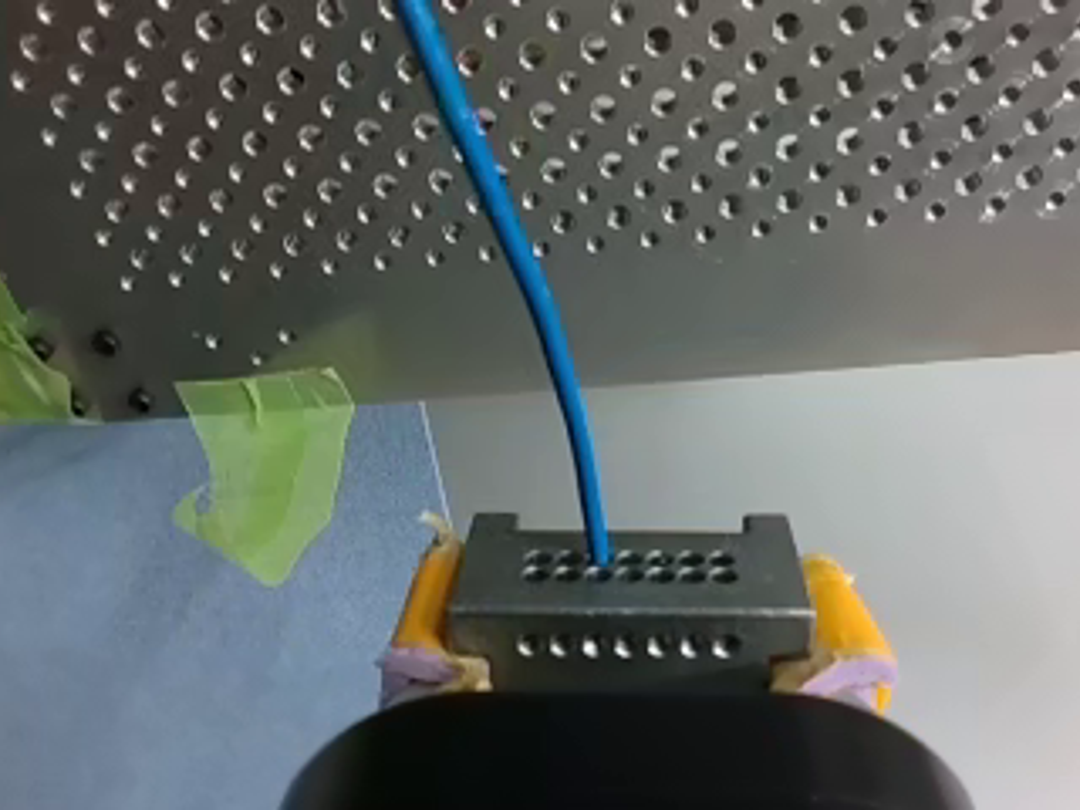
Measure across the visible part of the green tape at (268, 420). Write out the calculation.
Actual size ~ 8.6 cm
Edges: (260, 578), (265, 376)
Size in pixels = sqrt((265 - 260)**2 + (578 - 376)**2) = 202 px
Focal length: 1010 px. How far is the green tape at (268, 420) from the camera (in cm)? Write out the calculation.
Depth = focal length * actual size / size in pixels = 1010 * 8.6 / 202 = 43.0 cm
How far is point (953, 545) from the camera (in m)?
0.536
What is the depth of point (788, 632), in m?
0.116
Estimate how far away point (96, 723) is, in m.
0.586
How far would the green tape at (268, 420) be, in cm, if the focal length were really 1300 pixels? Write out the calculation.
Depth = focal length * actual size / size in pixels = 1300 * 8.6 / 202 = 55.3 cm
